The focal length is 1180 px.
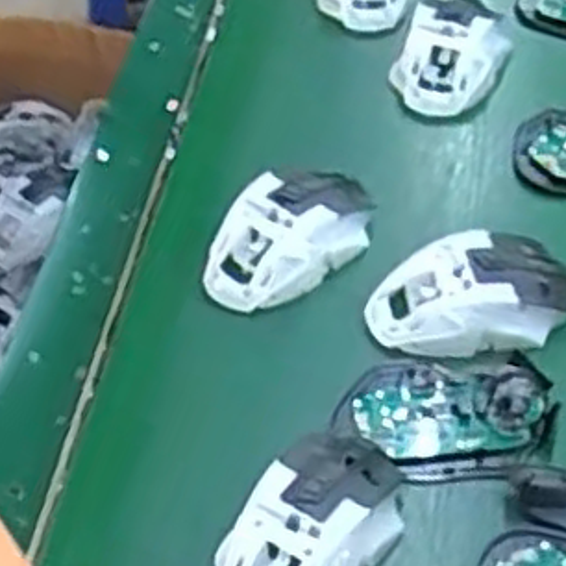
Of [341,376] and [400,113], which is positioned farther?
[400,113]

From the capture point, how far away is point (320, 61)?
0.846 m

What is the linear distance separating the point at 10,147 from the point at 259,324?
56.9cm

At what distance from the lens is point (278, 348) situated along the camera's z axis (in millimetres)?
664

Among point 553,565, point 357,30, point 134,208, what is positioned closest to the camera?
point 553,565

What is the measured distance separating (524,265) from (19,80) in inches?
26.55

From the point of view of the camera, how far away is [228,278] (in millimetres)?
681

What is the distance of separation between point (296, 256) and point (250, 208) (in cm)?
3.9

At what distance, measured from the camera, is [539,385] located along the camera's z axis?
61.2 centimetres

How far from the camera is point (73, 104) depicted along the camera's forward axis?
3.844 feet

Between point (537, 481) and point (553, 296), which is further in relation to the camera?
point (553, 296)

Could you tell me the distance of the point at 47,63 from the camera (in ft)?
3.770

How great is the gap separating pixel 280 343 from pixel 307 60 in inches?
10.50

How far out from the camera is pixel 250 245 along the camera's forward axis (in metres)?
0.679

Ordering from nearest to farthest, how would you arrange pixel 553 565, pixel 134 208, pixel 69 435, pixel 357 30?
1. pixel 553 565
2. pixel 69 435
3. pixel 134 208
4. pixel 357 30

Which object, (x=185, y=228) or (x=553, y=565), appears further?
(x=185, y=228)

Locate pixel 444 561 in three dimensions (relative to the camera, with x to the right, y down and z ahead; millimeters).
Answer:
(78, 135, 560)

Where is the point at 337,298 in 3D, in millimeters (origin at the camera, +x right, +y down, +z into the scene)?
(31, 9, 672)

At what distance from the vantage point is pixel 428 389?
621mm

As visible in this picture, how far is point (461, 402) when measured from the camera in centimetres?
61.1

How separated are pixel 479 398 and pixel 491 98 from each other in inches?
9.93

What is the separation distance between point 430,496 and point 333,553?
0.235 ft

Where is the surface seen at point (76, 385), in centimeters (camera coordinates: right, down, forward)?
(-11.3, 5.7, 65.5)
